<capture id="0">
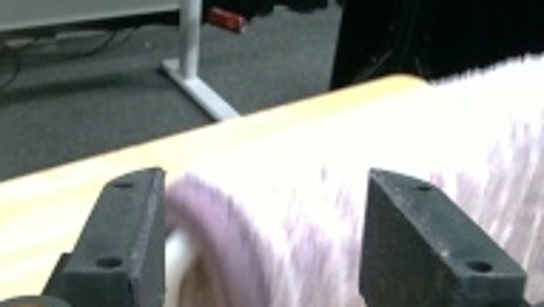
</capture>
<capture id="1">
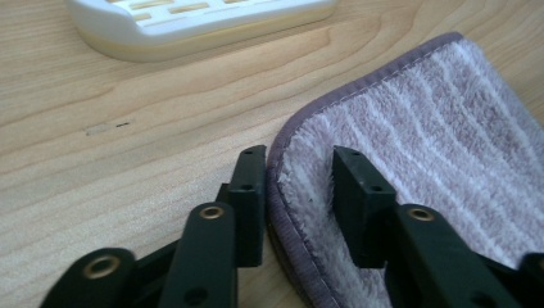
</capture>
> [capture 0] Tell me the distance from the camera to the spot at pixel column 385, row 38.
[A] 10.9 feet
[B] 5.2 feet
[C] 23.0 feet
[B] 5.2 feet
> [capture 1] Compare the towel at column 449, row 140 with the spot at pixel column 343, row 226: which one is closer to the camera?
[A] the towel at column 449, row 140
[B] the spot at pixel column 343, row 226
[B] the spot at pixel column 343, row 226
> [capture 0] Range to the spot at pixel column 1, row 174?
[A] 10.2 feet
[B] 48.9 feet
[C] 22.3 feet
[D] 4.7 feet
[D] 4.7 feet
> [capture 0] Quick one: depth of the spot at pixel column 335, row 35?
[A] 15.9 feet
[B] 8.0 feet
[B] 8.0 feet
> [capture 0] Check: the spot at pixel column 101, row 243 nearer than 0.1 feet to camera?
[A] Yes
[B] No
[B] No
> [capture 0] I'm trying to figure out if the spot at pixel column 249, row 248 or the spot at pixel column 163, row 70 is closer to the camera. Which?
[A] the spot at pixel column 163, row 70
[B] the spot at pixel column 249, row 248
[B] the spot at pixel column 249, row 248
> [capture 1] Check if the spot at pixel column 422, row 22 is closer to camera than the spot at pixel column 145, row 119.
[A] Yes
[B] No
[B] No
